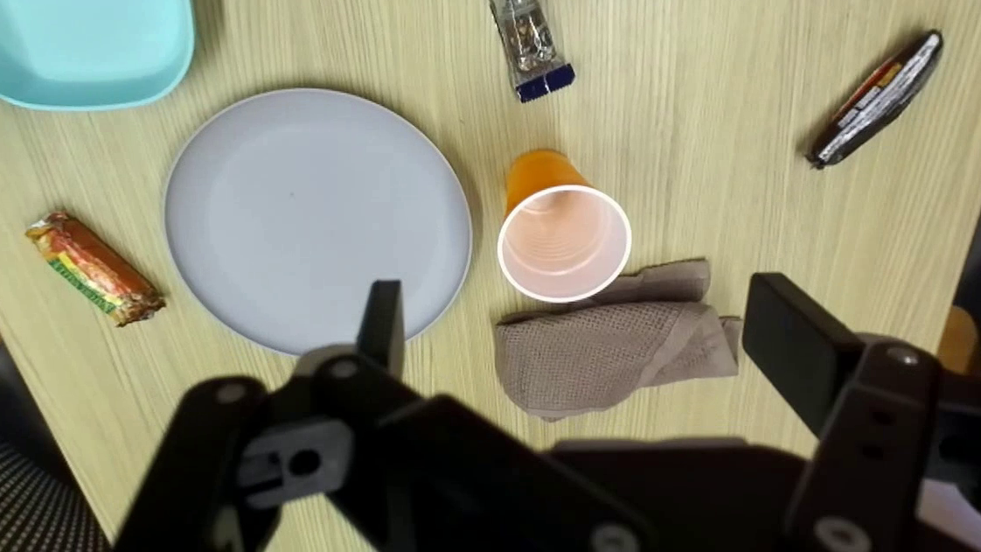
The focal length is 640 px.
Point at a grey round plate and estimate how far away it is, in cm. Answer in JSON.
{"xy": [301, 202], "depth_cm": 55.7}
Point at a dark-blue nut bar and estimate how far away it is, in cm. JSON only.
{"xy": [519, 19], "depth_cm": 47.5}
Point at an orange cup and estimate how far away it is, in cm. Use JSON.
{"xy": [536, 171], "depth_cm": 48.2}
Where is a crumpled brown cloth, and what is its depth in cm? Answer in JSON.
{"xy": [615, 351], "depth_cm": 59.7}
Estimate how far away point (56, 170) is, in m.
0.544
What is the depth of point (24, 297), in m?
0.601
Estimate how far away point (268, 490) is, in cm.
11.4
